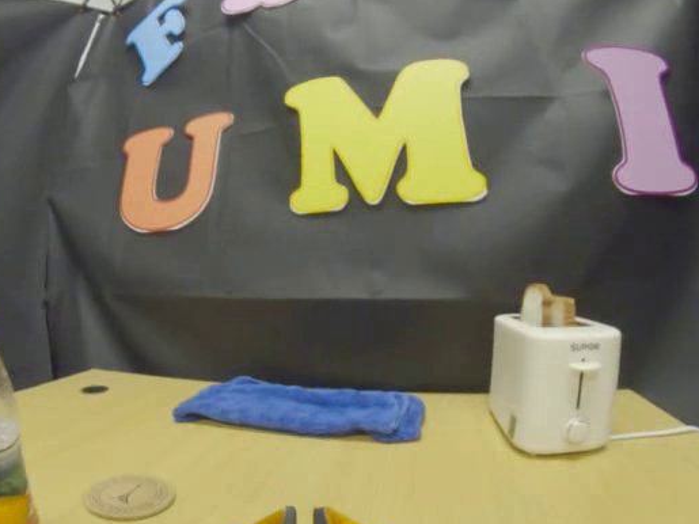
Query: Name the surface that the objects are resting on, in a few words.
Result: A light wood-colored tabletop
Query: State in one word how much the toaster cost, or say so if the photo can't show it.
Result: Unknown
Query: How far away does the white toaster at (557, 397) sit from the point where this was shot? Reply in plain English.
Result: Its depth is about 41.7 cm.
Query: Okay, how far behind the round coaster at (129, 497) does the blue cloth at (301, 412) sit? Reply in plain English.
Result: It's 25.1 cm deeper.
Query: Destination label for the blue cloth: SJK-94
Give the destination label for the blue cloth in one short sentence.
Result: The destination label for the blue cloth is SJK-94.
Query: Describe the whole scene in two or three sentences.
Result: A white toaster with bread sticking out of its top stands on a table, near a folded blue cloth and a round, flat disc. Part of a clear container shows at the left edge. Behind the table, large colorful letters hang on a dark backdrop.
Query: Find the distance between the white toaster at (557, 397) and the blue cloth at (301, 412). Reply in plain English.
Result: My estimate is 34.2 cm.
Query: How much distance lies between the surface at (387, 22) and the round coaster at (129, 497), point to point? Reply in plain English.
Result: About 100.6 cm apart.
